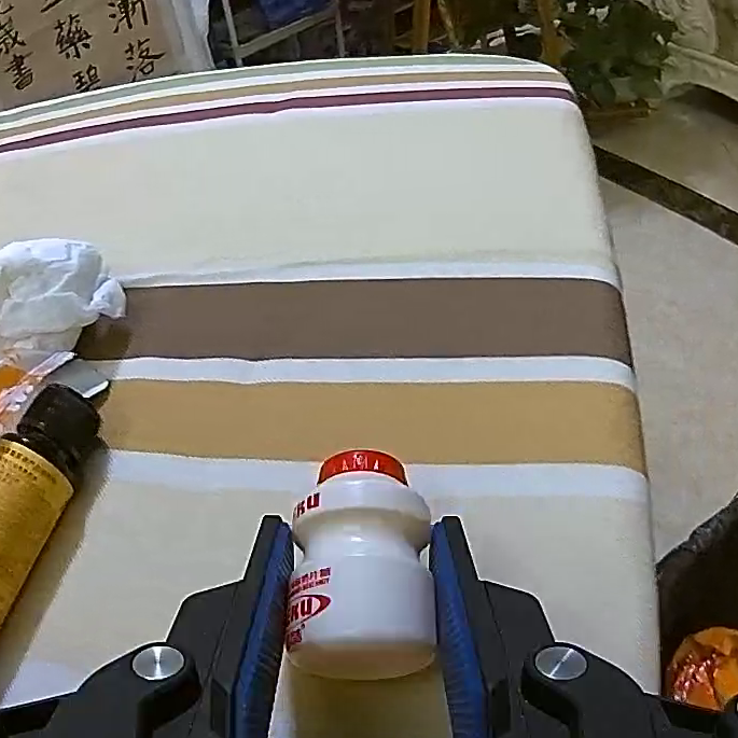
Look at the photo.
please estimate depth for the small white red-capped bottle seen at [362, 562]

10.4 cm

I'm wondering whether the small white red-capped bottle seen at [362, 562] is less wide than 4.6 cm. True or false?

true

